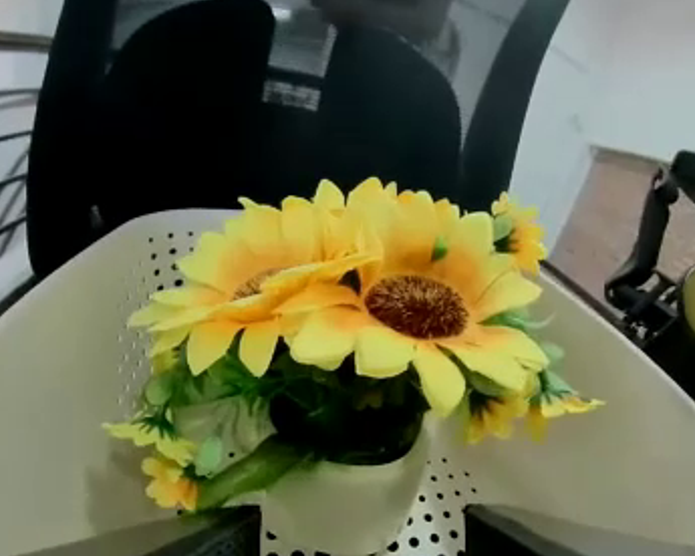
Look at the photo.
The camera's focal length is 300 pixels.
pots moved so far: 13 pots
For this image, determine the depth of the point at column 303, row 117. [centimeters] 25.3 cm
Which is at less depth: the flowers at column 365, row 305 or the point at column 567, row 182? the flowers at column 365, row 305
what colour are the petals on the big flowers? they're yellow, with some orange towards the middle.
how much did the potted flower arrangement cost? can't tell from the photo
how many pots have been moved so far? 13 pots
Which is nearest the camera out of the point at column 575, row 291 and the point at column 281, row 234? the point at column 281, row 234
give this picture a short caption potted sunflowers on a chair
